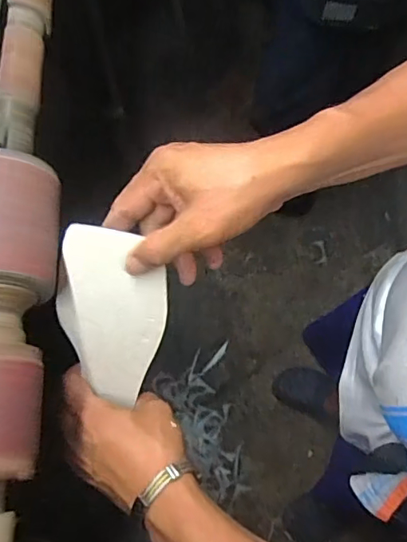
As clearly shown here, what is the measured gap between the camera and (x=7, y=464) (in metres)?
0.291

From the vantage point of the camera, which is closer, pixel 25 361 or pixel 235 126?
pixel 25 361

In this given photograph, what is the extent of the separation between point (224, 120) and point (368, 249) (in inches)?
25.27

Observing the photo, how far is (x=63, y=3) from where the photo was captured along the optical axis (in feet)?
4.276

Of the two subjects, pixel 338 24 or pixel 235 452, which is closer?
pixel 338 24

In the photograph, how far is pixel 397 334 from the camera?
0.427 meters

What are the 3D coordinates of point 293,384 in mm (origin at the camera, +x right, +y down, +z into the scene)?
(246, 308, 1371)

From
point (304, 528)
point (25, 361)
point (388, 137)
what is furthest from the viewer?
point (304, 528)

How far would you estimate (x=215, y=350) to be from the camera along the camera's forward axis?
147.1 centimetres

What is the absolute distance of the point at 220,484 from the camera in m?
1.365

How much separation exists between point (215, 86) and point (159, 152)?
56.33 inches

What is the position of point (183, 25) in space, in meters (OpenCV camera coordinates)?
(-0.068, -0.826, 1.658)

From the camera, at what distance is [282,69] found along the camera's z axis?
3.331 feet

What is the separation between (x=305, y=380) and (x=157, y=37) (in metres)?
1.133

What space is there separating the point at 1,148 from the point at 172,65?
135.7 centimetres

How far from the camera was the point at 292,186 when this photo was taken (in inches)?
13.59

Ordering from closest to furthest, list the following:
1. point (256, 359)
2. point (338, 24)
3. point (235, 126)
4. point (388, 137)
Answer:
point (388, 137), point (338, 24), point (256, 359), point (235, 126)

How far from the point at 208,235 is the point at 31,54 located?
0.742ft

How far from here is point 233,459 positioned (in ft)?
4.555

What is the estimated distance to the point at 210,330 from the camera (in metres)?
1.487

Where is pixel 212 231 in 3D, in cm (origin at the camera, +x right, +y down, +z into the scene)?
(0.6, -2.7, 34.3)

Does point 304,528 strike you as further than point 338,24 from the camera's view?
Yes

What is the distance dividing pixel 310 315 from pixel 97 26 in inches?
40.14
